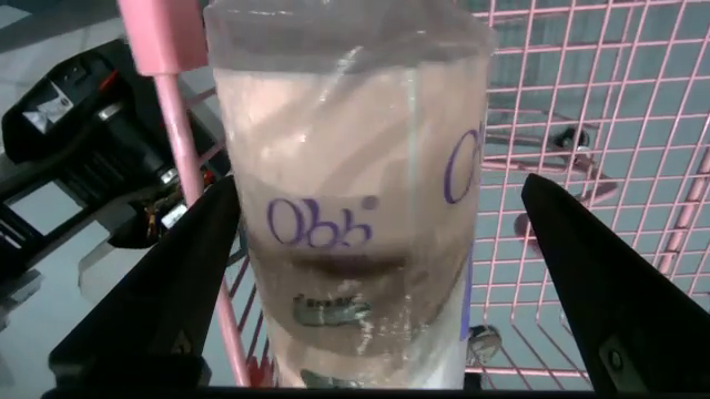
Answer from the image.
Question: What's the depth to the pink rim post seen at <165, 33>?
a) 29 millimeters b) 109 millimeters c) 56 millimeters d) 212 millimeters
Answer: b

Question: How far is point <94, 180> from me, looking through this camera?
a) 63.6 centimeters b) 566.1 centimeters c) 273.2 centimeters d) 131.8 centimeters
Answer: a

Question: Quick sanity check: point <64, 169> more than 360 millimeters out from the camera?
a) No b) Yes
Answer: b

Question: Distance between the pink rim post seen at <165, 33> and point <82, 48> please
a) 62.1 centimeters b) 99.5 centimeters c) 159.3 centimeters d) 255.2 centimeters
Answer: a

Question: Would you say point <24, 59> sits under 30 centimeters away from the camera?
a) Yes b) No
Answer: b

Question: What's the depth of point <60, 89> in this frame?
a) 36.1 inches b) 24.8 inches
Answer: b

